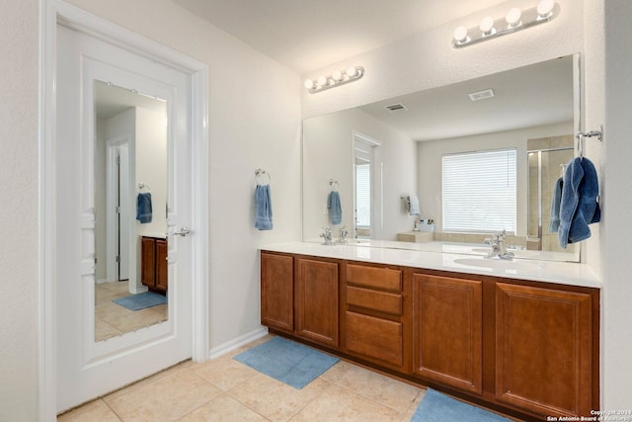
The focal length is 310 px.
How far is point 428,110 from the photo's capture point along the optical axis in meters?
2.39

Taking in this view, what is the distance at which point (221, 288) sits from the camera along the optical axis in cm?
240

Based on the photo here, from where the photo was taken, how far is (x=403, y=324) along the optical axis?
1.94 meters

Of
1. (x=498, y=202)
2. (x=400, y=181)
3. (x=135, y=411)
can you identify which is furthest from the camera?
(x=400, y=181)

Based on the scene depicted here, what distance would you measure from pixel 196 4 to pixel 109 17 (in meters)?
0.56

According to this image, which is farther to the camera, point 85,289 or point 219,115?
point 219,115

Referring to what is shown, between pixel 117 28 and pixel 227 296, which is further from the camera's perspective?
pixel 227 296

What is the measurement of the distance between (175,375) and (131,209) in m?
1.16

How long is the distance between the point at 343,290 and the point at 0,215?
1929 millimetres

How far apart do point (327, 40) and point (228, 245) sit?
1832 mm

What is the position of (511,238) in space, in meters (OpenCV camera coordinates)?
(1.33, 0.19, 2.09)

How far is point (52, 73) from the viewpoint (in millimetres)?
1562

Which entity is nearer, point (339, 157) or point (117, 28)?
point (117, 28)

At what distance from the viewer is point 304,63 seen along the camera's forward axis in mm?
2871

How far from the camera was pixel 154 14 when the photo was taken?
78.0 inches

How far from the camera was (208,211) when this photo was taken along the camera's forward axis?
229 cm

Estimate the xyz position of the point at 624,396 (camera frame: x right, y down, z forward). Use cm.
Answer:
(126, 76, 125)

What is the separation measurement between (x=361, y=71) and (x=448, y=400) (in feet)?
8.23

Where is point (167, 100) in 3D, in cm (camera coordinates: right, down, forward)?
(-104, -78, 215)

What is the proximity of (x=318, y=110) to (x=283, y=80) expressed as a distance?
426mm

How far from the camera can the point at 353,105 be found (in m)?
2.74

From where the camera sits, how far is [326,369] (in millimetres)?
2172

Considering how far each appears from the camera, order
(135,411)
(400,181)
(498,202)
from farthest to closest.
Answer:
(400,181) → (498,202) → (135,411)
